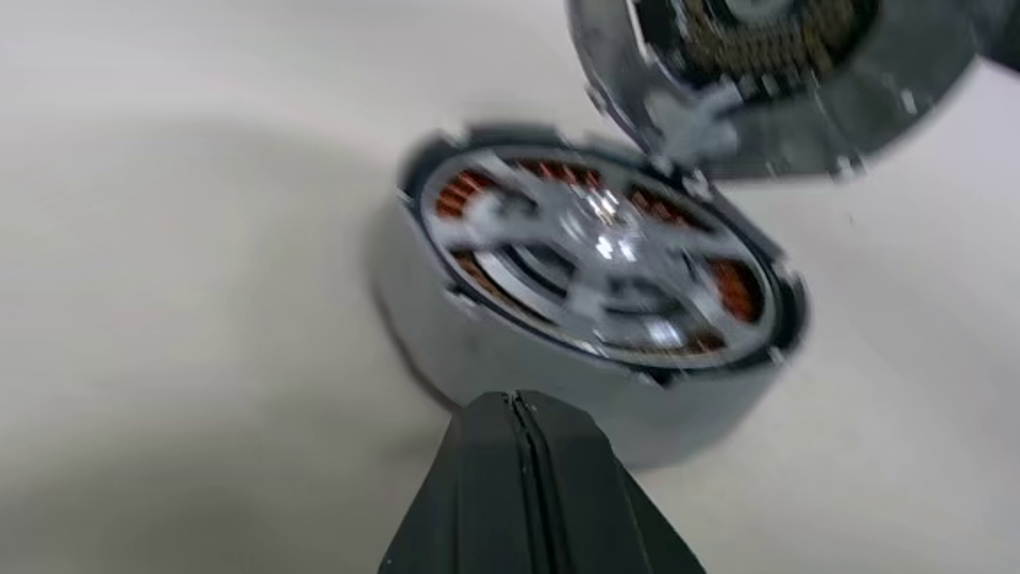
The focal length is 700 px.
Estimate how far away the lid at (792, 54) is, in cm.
14.3
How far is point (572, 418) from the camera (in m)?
0.079
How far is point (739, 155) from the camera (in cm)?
16.6
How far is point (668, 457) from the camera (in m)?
0.149
